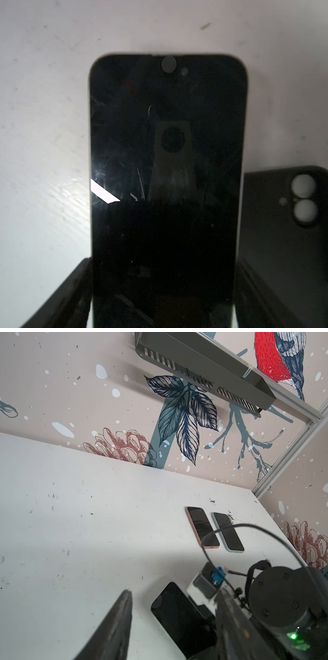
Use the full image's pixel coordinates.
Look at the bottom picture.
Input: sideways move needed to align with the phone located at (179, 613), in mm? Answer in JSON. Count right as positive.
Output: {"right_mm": 12}
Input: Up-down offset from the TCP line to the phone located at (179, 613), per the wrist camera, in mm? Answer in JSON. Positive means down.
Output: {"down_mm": 232}
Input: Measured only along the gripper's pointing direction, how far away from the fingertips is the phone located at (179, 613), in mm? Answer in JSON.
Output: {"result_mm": 137}
